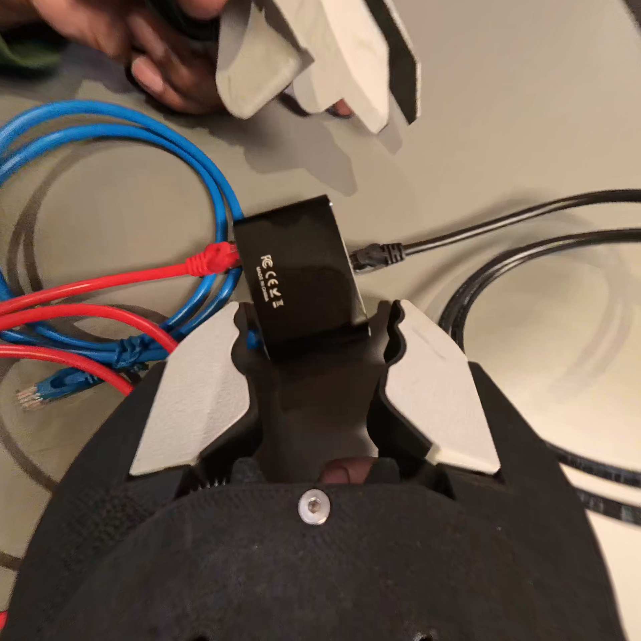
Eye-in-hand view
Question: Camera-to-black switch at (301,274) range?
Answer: around 12.8 centimeters

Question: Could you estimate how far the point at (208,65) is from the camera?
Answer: around 14.0 centimeters

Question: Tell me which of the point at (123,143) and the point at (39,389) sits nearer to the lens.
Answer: the point at (39,389)

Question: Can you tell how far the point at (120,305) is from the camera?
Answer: around 15.5 centimeters

